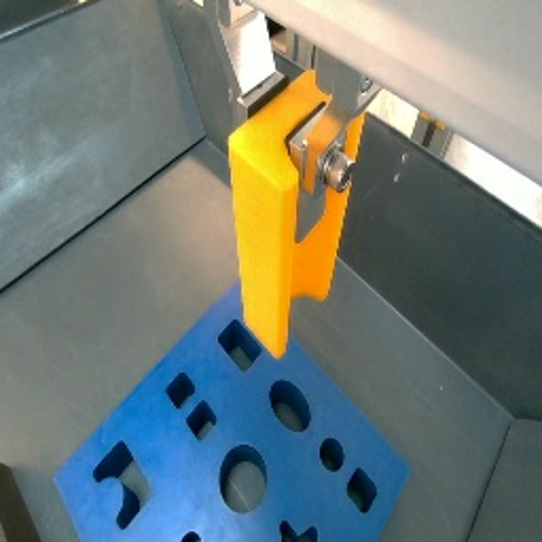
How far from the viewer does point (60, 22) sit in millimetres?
453

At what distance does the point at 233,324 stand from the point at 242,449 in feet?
0.329

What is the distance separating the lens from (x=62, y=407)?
36.6 cm

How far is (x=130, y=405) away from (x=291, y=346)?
16.6 centimetres

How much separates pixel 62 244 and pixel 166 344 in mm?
202

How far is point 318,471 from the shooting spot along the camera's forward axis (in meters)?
0.297

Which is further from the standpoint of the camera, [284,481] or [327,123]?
[284,481]

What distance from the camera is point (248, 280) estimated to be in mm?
163

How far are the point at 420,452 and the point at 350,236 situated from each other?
0.210 metres

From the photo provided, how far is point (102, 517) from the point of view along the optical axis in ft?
0.907

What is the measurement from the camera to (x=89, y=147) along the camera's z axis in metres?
0.479

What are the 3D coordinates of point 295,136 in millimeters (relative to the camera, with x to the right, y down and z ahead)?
(11, -35, 114)

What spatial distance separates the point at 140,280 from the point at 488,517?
435 mm

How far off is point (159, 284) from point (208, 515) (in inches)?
9.29

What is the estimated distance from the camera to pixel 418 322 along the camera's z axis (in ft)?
1.370

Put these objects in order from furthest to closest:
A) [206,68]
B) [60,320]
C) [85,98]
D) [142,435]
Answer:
[206,68] > [85,98] > [60,320] > [142,435]

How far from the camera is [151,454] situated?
30.0 cm

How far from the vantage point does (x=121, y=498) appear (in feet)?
0.930

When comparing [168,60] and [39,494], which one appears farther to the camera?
[168,60]

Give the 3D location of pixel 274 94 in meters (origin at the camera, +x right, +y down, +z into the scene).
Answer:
(0.004, -0.052, 0.129)

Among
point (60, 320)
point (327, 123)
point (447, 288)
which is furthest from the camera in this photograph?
point (60, 320)

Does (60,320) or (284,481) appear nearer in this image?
(284,481)

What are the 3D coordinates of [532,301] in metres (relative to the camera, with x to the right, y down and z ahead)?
(0.258, 0.022, 0.316)
